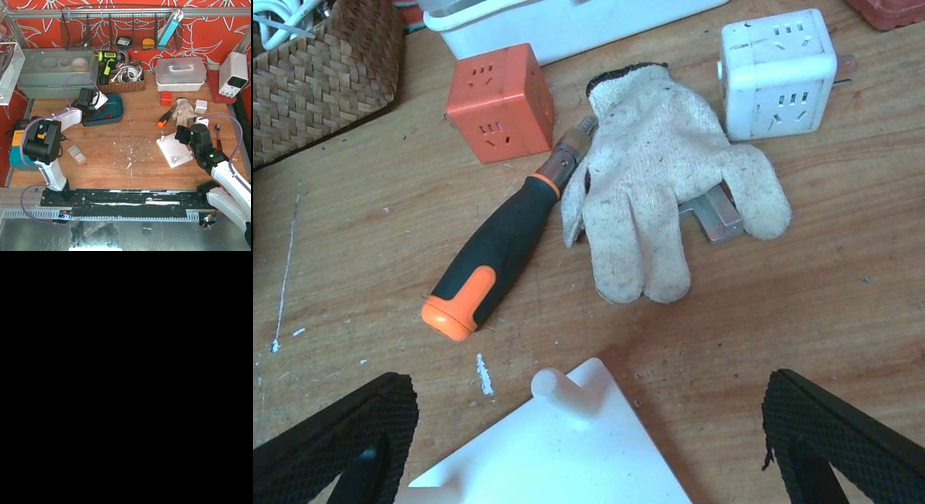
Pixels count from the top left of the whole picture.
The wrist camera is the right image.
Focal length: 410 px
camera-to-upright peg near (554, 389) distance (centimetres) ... 15.3
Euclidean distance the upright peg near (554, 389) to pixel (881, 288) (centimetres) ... 17.8
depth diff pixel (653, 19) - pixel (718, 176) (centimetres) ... 12.0
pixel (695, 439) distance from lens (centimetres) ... 19.8
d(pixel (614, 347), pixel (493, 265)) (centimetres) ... 8.4
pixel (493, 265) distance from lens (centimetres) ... 24.1
